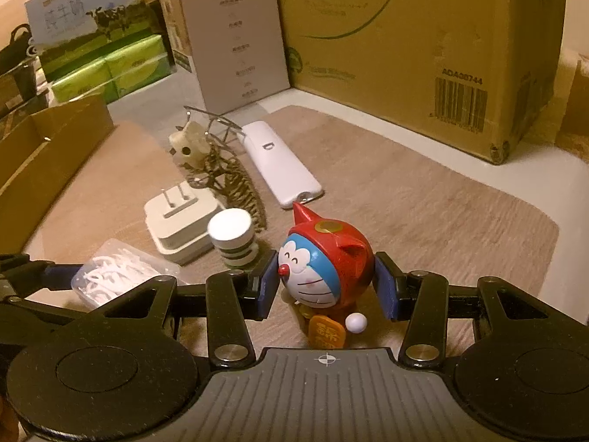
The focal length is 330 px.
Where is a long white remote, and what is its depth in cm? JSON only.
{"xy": [289, 180], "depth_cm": 28.1}
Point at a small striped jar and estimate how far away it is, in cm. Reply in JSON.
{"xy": [231, 229], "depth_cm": 20.9}
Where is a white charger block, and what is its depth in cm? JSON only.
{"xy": [178, 216], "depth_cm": 22.8}
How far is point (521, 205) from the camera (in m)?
0.232
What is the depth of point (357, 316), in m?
0.123
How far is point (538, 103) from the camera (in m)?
0.323
